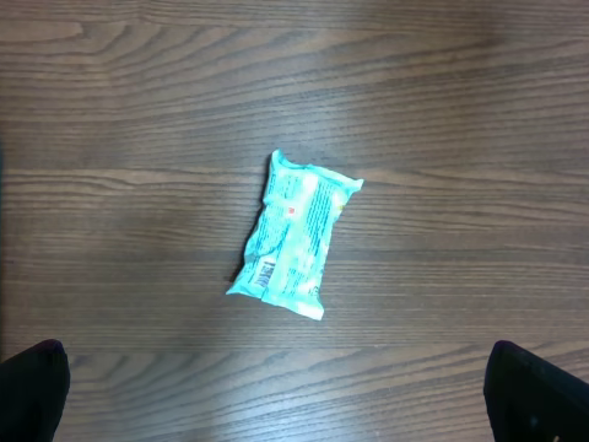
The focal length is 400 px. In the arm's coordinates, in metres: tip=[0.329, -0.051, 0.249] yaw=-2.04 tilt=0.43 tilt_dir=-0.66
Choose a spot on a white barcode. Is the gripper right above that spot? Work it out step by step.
White barcode: at (266, 269)
Spot straight below the gripper: (243, 252)
Offset right in the picture ≈ 0.019 m
Offset up in the picture ≈ -0.013 m
Picture right, in the arm's axes = (cos(yaw), sin(yaw)) = (cos(-2.04), sin(-2.04)) = (-0.452, -0.892)
Picture up, in the arm's axes = (-sin(yaw), cos(yaw)) = (0.892, -0.452)
Move = offset right × picture right + offset up × picture up = 0.019 × (-0.452, -0.892) + (-0.013) × (0.892, -0.452) = (-0.020, -0.011) m
New position = tip + move = (0.329, -0.051) + (-0.020, -0.011) = (0.309, -0.062) m
Length of the move = √((-0.020)² + (-0.011)²) = 0.023 m
Lined up (within 0.02 m)? 0.023 ≥ 0.02, so no
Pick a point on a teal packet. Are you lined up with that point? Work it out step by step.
Teal packet: at (308, 192)
Spot straight below the gripper: (243, 252)
Offset right in the picture ≈ 0.052 m
Offset up in the picture ≈ 0.051 m
Picture right, in the arm's axes = (cos(yaw), sin(yaw)) = (cos(-2.04), sin(-2.04)) = (-0.452, -0.892)
Picture up, in the arm's axes = (-sin(yaw), cos(yaw)) = (0.892, -0.452)
Move = offset right × picture right + offset up × picture up = 0.052 × (-0.452, -0.892) + 0.051 × (0.892, -0.452) = (0.022, -0.069) m
New position = tip + move = (0.329, -0.051) + (0.022, -0.069) = (0.351, -0.120) m
Length of the move = √(0.022² + (-0.069)²) = 0.072 m
Lined up (within 0.02 m)? 0.072 ≥ 0.02, so no
